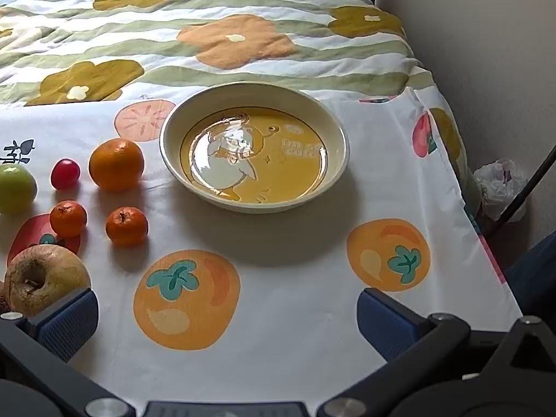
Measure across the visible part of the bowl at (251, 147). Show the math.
True span ~ 19.6 cm
Edge pixels: (160, 142), (348, 153)
Span in pixels = sqrt((348 - 160)**2 + (153 - 142)**2) = 188 px
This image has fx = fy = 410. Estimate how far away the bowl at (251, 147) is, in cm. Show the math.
Distance from the camera = focal length * true span / span in pixels = 410 * 19.6 / 188 = 42.7 cm
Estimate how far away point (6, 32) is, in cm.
104.3
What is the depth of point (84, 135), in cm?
47.7
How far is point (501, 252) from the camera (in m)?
0.84
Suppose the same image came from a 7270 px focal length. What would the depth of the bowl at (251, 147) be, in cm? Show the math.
Distance from the camera = focal length * true span / span in pixels = 7270 * 19.6 / 188 = 757.9 cm
